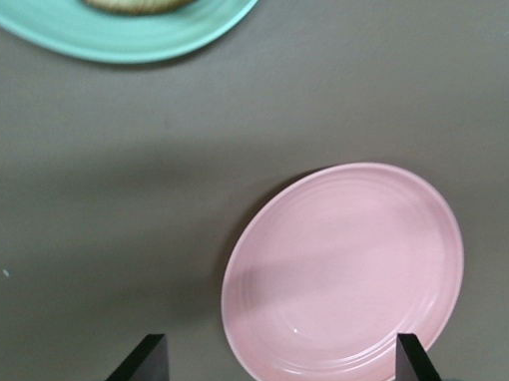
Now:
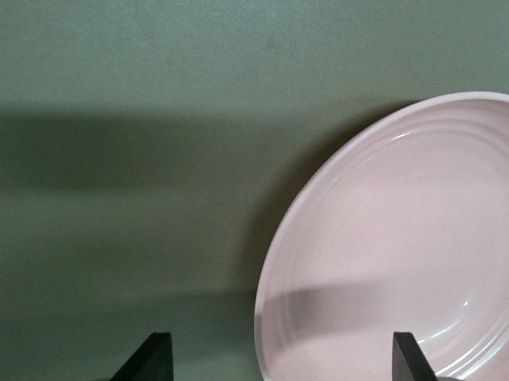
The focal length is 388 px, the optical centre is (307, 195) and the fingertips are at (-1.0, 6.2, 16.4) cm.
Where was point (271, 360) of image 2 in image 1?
[232, 323]
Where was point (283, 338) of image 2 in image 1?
[242, 308]
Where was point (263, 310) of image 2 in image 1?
[229, 283]
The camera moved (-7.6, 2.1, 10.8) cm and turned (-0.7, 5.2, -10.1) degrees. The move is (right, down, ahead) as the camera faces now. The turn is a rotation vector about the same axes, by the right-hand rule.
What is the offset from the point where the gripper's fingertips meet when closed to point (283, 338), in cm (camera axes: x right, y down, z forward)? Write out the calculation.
In image 1: (242, 308)
Lens distortion: small
Without the rotation = (242, 308) rotated by (0.7, -5.2, 10.1) degrees = (187, 289)
Shift in x = 187 - 283 = -96 px
Pixels from centre = 187 - 307 = -120 px
Depth = (focal length * move right - pixels from centre * move ahead) / shift = (388 * (-7.6) - (-120) * 10.8) / (-96) = (-2948.8 - (-1296)) / (-96) = -1652.8 / (-96) = 17.2 cm
Right of the camera = (x - centre x) * depth / focal length = (283 - 307) * 17.2 / 388 = -1.1 cm
Down from the camera = (y - centre y) * depth / focal length = (338 - 195) * 17.2 / 388 = 6.3 cm
Offset = (right, down, depth) - fingertips = (-1.1, 6.3, 17.2) - (-1.0, 6.2, 16.4) = (-0.1, 0.1, 0.8) cm
Between the fingers? maybe
